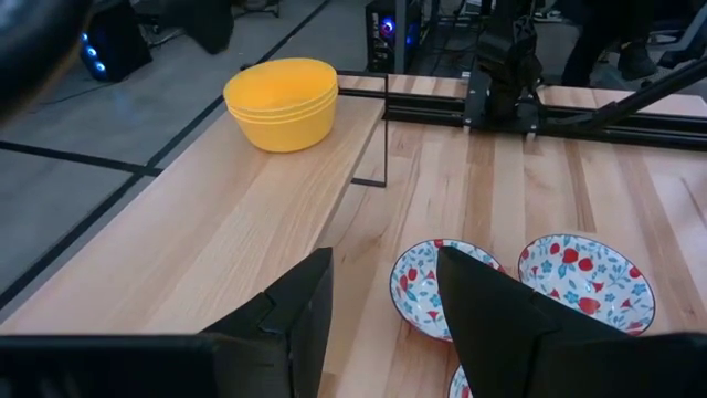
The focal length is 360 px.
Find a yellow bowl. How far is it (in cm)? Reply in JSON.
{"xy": [278, 87], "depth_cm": 41.1}
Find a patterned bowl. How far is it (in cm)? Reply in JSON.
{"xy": [572, 269], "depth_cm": 39.8}
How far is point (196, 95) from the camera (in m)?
2.65
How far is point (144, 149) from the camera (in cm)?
218.6
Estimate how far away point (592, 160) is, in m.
0.56
